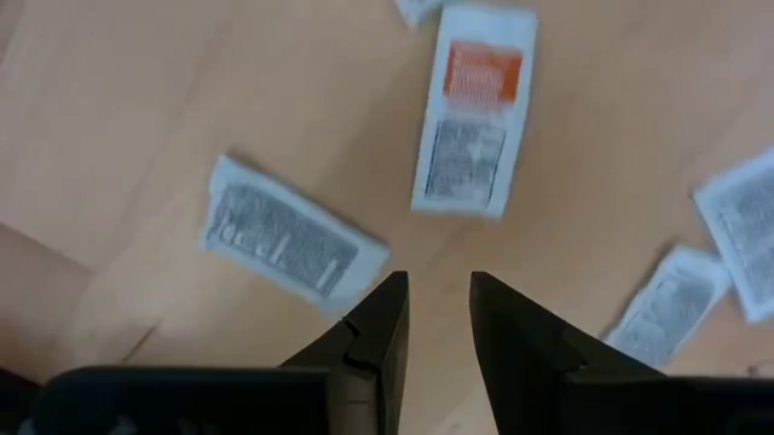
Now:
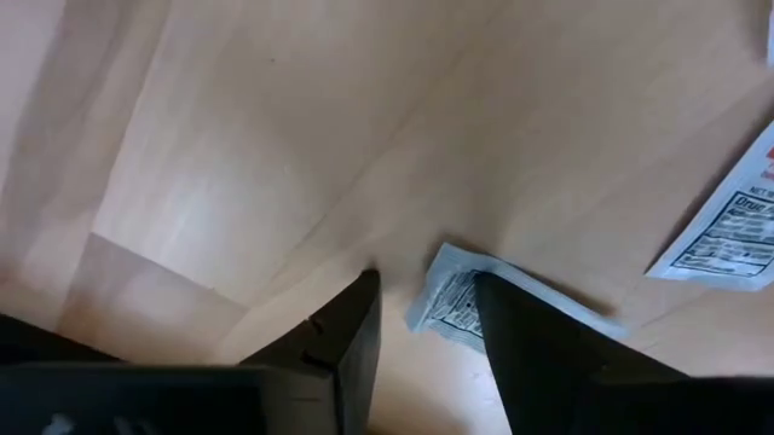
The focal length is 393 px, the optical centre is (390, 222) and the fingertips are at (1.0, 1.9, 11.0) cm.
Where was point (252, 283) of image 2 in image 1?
[95, 243]
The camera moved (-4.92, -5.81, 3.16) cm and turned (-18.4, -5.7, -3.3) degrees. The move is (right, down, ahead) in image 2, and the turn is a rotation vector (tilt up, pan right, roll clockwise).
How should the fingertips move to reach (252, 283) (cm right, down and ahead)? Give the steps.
Match in image 1: (95, 243)
Lens distortion: small
With the camera's turn undone = (95, 243) rotated by (18.4, 5.7, 3.3) degrees = (145, 101)
Parallax in y = 101 - 283 = -182 px
Pixels from centre = 101 - 222 = -121 px
Depth = (focal length · move down - pixels from centre · move ahead) / parallax = (393 · (-5.81) - (-121) · 3.16) / (-182) = (-2283.33 - (-382.36)) / (-182) = -1900.97 / (-182) = 10.4 cm
Right of the camera = (x - centre x) · depth / focal length = (252 - 390) · 10.4 / 393 = -3.7 cm
Down from the camera = (y - centre y) · depth / focal length = (283 - 222) · 10.4 / 393 = 1.6 cm
Offset = (right, down, depth) - fingertips = (-3.7, 1.6, 10.4) - (1.0, 1.9, 11.0) = (-4.7, -0.3, -0.6) cm
Would closing now pinch that exact spot? maybe
